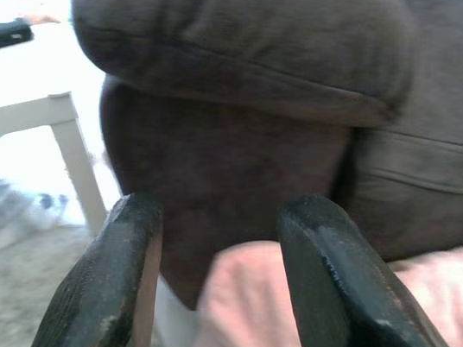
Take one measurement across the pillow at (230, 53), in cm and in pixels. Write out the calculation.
Real size ≈ 21.1 cm
Edges: (86, 53), (412, 53)
Apparent size = 412 - 86 = 326 px
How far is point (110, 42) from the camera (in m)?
0.202
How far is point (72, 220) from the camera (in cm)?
80.2
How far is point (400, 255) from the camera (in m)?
0.380
